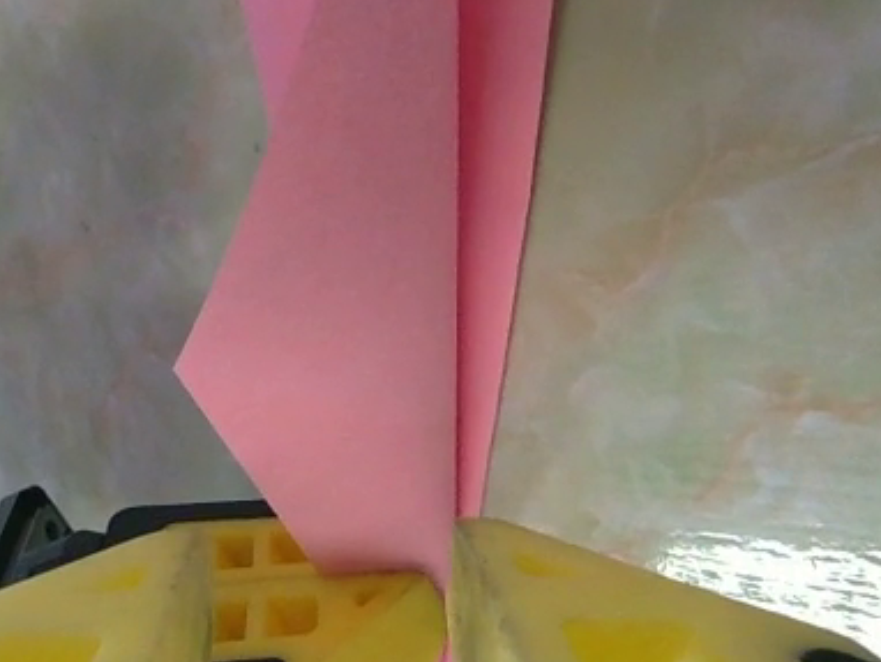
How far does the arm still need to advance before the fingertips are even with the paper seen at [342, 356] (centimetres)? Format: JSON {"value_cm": 5.2}
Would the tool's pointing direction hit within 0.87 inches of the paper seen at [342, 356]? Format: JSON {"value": true}
